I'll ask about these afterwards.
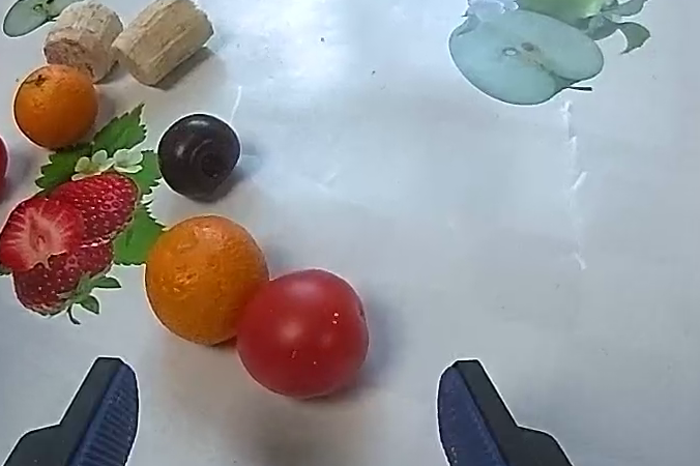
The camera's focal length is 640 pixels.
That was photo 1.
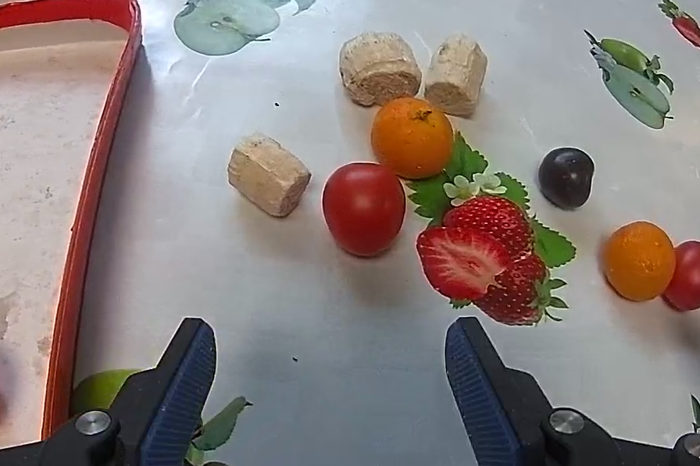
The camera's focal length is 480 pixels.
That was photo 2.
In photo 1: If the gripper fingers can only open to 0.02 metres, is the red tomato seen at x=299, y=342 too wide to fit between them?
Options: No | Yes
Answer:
Yes
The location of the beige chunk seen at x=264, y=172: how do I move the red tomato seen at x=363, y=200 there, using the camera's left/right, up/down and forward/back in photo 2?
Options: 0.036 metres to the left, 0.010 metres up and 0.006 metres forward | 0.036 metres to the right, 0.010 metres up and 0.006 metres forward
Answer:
0.036 metres to the left, 0.010 metres up and 0.006 metres forward
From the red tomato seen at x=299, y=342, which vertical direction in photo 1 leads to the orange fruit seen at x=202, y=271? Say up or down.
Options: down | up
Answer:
up
